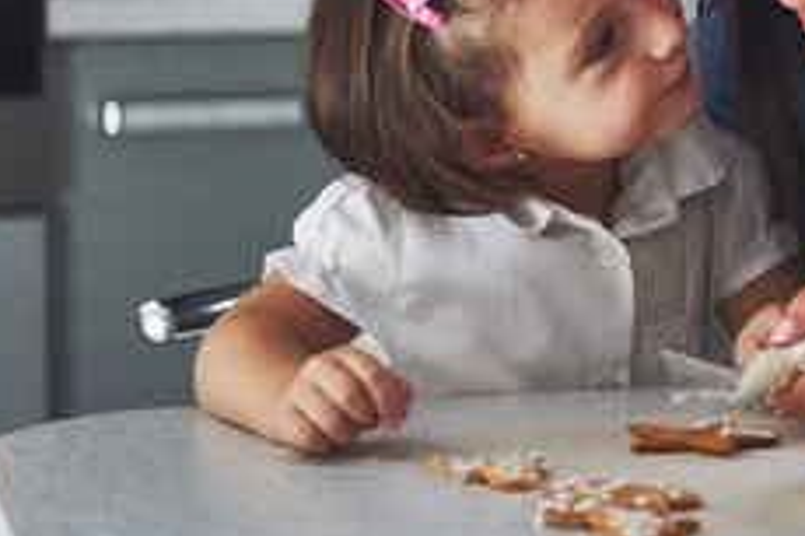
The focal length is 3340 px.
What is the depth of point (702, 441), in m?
1.549
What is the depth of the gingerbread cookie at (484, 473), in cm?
148.7
